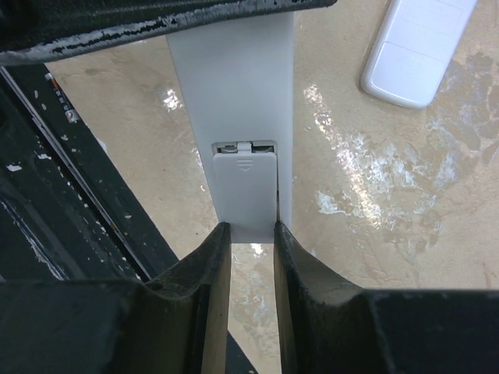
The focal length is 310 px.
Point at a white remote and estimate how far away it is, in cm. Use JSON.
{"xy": [419, 34], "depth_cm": 21.0}
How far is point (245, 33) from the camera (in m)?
0.079
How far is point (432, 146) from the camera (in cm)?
24.6
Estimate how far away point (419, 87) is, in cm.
21.9
